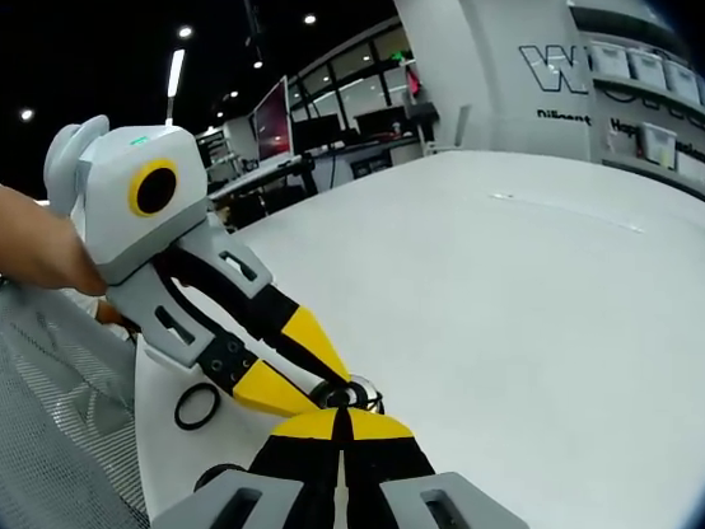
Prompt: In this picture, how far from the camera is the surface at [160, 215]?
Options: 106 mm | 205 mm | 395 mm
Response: 106 mm

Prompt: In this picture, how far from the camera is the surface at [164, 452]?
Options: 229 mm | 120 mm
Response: 120 mm

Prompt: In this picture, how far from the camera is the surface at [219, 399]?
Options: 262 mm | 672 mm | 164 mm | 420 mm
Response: 164 mm

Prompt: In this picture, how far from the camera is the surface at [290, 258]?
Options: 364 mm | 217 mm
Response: 364 mm

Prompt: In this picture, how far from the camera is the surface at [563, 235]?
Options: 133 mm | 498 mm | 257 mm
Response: 257 mm

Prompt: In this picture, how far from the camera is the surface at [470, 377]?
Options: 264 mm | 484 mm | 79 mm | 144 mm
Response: 144 mm

